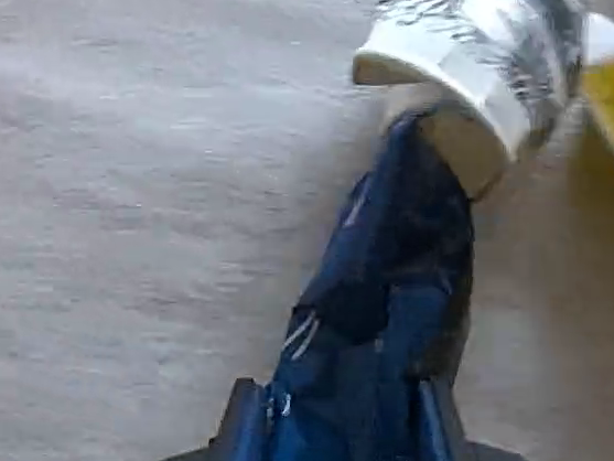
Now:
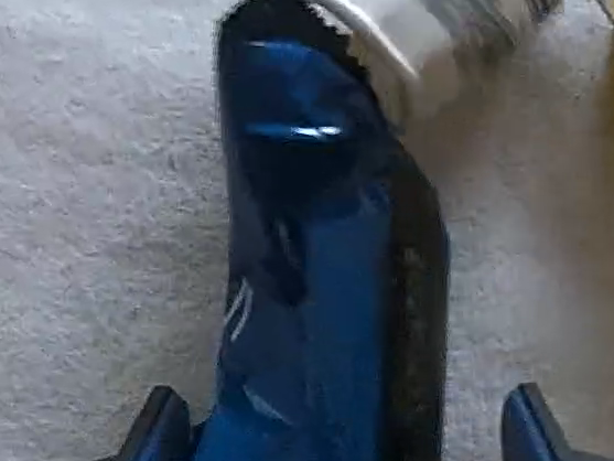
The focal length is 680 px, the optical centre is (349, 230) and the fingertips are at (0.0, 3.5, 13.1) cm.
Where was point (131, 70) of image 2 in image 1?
[160, 143]
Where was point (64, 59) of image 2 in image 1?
[98, 130]
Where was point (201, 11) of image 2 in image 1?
[221, 91]
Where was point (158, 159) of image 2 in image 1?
[185, 224]
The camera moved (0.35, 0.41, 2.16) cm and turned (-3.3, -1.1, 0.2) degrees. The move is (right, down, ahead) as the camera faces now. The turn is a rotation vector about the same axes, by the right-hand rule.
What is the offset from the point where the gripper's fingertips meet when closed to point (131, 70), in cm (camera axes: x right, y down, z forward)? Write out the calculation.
In image 1: (160, 143)
Lens distortion: too large to triangulate
Depth: about 14.0 cm
Right of the camera: about -4.7 cm
Down from the camera: about -3.5 cm
Offset = (right, down, depth) - fingertips = (-4.7, -3.5, 14.0) - (0.0, 3.5, 13.1) = (-4.7, -7.0, 0.9) cm
Between the fingers? no
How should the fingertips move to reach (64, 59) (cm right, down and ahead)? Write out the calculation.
In image 1: (98, 130)
Lens distortion: too large to triangulate
Depth: about 13.8 cm
Right of the camera: about -6.3 cm
Down from the camera: about -3.8 cm
Offset = (right, down, depth) - fingertips = (-6.3, -3.8, 13.8) - (0.0, 3.5, 13.1) = (-6.3, -7.3, 0.7) cm
Between the fingers? no
